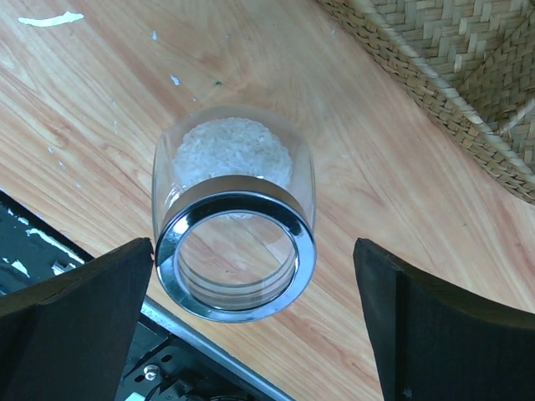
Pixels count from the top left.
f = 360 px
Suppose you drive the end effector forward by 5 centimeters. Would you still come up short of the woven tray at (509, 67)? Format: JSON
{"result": true}

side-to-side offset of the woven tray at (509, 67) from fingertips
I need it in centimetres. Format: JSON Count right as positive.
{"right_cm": 14.5}

